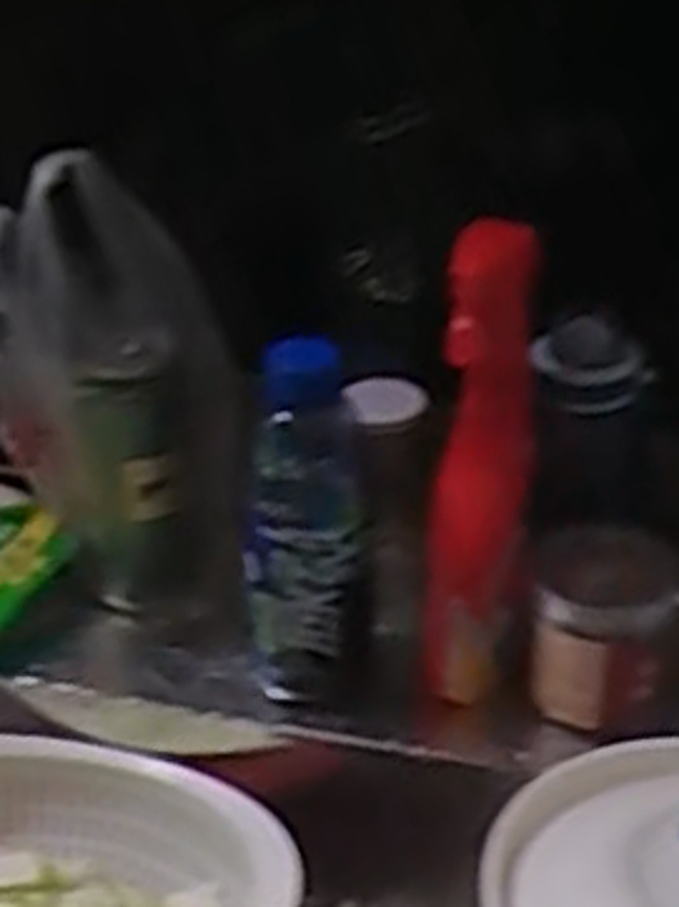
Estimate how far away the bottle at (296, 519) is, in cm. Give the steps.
Opposite edges: (302, 336), (302, 702)
True size ~ 20.0 cm
Apparent size = 702 - 336 = 366 px
Focal length ~ 1550 px
Distance = focal length * true size / apparent size = 1550 * 20.0 / 366 = 84.7 cm
